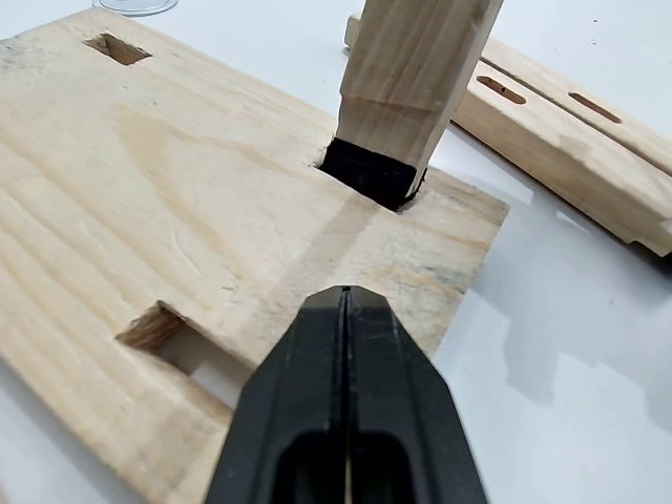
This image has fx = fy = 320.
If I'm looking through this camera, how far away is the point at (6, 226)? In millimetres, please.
98 millimetres
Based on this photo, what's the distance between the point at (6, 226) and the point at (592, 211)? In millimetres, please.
230 millimetres
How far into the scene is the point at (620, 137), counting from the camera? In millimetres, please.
160 millimetres
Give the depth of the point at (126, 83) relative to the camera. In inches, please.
5.5 inches
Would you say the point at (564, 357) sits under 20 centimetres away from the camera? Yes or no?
yes
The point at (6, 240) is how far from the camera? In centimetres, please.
9.5 centimetres
